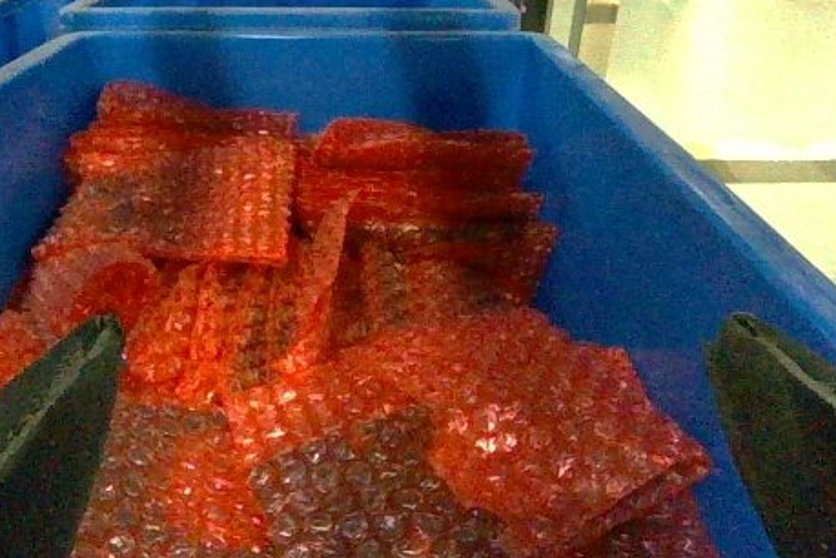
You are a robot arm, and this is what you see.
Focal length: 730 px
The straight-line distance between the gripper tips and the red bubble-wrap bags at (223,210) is 307 mm.
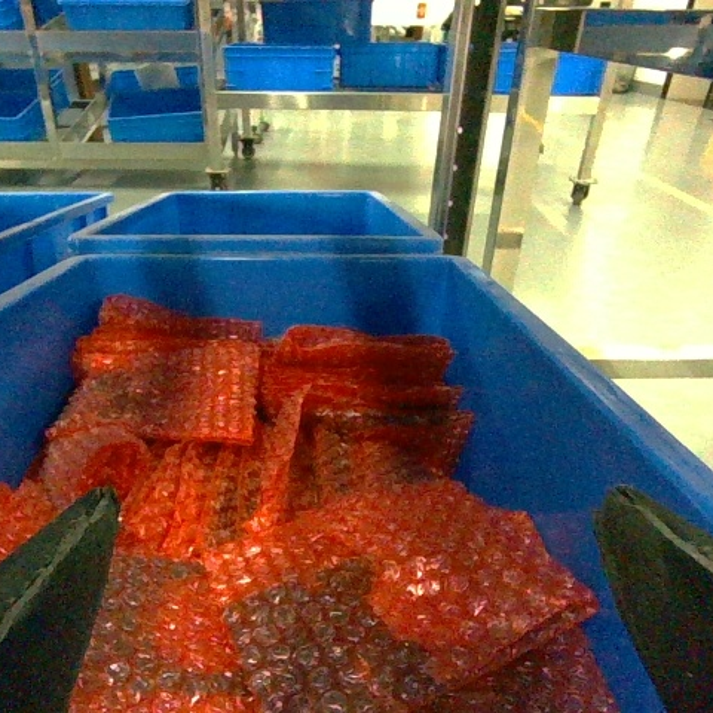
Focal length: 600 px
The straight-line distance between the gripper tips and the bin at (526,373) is 257 mm.
